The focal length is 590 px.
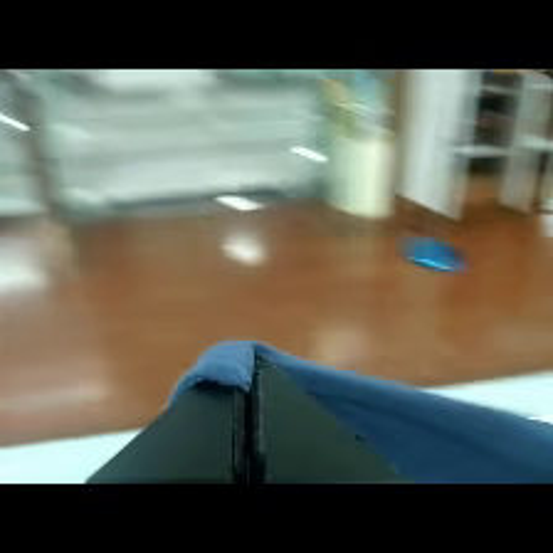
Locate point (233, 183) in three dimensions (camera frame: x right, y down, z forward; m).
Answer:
(-0.075, -0.317, 1.837)

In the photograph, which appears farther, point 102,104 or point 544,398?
point 102,104

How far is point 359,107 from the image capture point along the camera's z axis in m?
1.616

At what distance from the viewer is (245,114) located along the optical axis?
1.739m

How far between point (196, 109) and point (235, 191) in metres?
0.277

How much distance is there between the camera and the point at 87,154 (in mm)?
1691

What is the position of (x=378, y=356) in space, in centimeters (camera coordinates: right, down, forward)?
(23.1, 13.5, 113.0)

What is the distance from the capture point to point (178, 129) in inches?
67.86

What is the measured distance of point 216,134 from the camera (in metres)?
1.753

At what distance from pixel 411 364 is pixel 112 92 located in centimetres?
109.7

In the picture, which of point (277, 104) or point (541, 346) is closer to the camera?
point (541, 346)

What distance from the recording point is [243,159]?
1.805m

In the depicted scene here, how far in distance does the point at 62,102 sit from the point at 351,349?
1050 millimetres

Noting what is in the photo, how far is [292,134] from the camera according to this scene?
5.869 feet

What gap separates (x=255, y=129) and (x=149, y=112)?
0.313 metres

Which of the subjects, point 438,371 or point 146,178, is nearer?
point 438,371

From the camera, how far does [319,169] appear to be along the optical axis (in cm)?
186.3

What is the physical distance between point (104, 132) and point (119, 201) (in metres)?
0.212

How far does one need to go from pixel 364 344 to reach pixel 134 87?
983 mm

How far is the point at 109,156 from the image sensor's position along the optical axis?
5.617ft

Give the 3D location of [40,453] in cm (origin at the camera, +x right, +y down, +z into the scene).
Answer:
(-34.3, 26.4, 93.7)
